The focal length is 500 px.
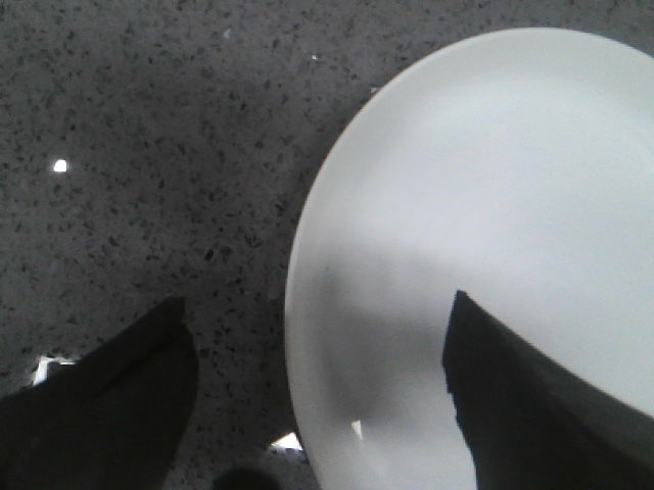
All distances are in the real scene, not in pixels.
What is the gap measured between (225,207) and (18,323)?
6.6 cm

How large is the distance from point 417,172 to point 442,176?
10 mm

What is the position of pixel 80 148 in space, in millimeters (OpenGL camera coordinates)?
(-75, 22, -153)

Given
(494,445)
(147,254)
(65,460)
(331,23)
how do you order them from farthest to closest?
(331,23), (147,254), (494,445), (65,460)

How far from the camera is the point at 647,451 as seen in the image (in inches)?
2.47

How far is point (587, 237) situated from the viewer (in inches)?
7.37

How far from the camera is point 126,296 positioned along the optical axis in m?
0.15

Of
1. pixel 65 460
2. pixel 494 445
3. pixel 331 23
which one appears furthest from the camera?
pixel 331 23

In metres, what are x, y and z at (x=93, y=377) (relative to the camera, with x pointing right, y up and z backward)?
(-0.036, -0.024, -0.077)

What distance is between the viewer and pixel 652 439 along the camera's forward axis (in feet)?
0.21

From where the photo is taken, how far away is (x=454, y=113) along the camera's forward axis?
17.2 centimetres

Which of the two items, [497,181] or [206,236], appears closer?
[206,236]

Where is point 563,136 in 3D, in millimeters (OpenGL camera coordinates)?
(87, 32, -187)

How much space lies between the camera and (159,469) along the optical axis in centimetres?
9.1

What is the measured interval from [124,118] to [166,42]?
0.03 metres

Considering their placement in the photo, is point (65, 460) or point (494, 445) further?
point (494, 445)

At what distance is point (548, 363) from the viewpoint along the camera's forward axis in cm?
8.5

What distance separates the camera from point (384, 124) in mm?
156

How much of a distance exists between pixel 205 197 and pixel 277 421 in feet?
0.24

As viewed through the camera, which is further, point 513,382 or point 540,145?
point 540,145

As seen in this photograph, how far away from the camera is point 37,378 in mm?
142

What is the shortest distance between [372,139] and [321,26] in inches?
1.98

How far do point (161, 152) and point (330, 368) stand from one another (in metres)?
0.09
